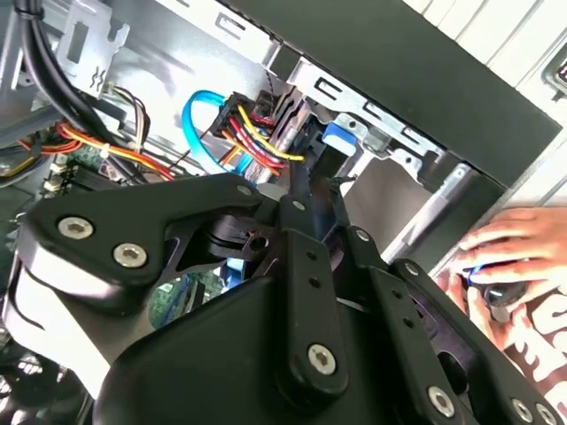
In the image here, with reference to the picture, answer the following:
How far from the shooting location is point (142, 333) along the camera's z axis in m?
0.068

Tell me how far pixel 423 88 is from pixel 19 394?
0.408 m

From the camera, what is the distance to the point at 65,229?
0.068 meters

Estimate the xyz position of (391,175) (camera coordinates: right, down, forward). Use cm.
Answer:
(8.3, -2.6, 26.6)

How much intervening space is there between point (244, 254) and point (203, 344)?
0.161 ft

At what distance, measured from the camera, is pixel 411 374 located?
0.223 feet

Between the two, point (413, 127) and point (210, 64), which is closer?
point (413, 127)

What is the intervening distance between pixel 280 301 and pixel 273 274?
1.4cm

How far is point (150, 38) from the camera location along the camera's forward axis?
287 mm

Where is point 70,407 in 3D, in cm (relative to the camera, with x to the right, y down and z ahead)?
(-20.3, 18.9, 33.3)

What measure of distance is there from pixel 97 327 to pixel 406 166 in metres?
0.158

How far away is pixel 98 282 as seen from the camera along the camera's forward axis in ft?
0.209

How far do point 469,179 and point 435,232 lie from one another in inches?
1.23

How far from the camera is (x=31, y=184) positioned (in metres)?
0.336

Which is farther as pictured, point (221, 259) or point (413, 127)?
point (413, 127)

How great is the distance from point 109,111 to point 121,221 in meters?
0.272

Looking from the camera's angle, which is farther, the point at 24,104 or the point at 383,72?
the point at 24,104

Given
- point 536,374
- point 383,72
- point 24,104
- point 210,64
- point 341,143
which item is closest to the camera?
point 383,72

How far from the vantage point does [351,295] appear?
0.344ft

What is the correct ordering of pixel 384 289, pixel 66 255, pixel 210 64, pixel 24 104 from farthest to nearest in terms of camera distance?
pixel 210 64 → pixel 24 104 → pixel 384 289 → pixel 66 255

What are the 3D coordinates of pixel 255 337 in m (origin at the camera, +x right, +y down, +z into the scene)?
(-0.005, 0.025, 0.070)

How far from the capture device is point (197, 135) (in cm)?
16.9

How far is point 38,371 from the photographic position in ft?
1.116
